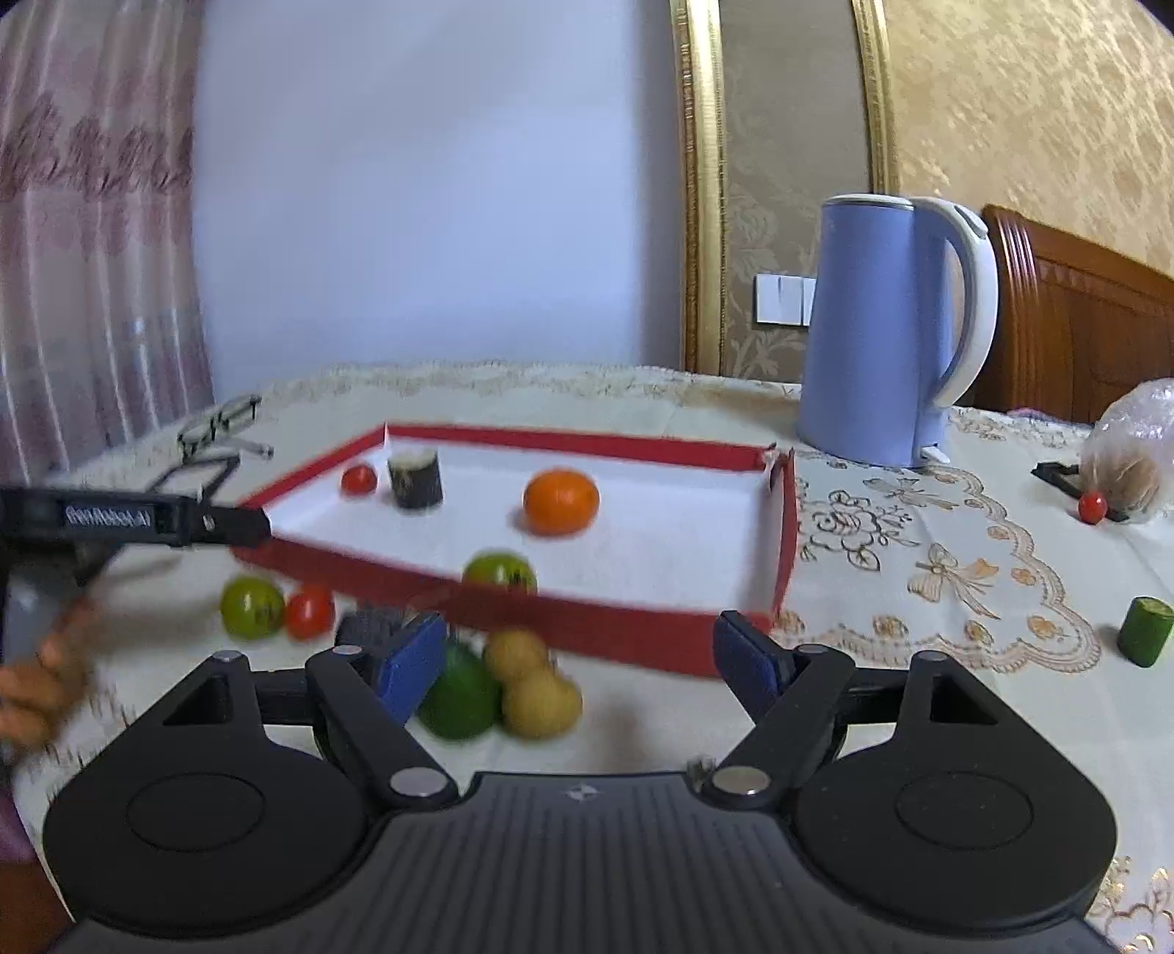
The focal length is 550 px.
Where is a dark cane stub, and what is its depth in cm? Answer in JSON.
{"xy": [415, 479], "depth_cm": 34.7}
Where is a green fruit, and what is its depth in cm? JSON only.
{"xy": [501, 571], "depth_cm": 23.9}
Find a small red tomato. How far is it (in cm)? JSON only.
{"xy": [358, 479], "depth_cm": 37.8}
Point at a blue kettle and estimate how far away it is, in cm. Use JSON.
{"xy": [892, 331], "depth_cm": 38.2}
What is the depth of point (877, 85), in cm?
69.9
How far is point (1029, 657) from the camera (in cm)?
19.0
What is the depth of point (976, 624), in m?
0.22
